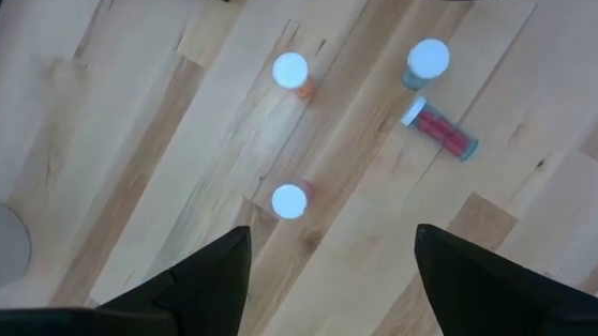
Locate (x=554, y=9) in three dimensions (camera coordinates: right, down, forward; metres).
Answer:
(0.210, -0.130, 0.285)

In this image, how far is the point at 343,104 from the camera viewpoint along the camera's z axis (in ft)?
1.031

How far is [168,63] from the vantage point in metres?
0.337

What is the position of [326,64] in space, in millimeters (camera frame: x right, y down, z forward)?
(25, -93, 315)

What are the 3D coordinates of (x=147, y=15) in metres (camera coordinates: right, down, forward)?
(-0.146, -0.147, 0.338)

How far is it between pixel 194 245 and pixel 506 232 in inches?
11.38

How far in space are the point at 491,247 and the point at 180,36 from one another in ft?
1.131

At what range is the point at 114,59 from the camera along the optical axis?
0.345 metres

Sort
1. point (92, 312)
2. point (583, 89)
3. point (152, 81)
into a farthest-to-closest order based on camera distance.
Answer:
1. point (152, 81)
2. point (583, 89)
3. point (92, 312)

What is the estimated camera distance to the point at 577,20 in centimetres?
28.3

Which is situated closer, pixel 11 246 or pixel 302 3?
pixel 302 3

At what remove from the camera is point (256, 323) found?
336 millimetres

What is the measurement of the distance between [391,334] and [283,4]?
1.048 feet

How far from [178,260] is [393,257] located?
0.211m

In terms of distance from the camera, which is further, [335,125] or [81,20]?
[81,20]

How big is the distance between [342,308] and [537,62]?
0.274m

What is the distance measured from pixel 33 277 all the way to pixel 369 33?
1.406 feet

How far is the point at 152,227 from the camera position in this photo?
34.8 centimetres

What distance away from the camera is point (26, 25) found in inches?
14.05

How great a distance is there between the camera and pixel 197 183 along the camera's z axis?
0.339 m

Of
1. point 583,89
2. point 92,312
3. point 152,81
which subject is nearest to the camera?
point 92,312

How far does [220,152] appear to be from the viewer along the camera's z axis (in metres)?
0.334
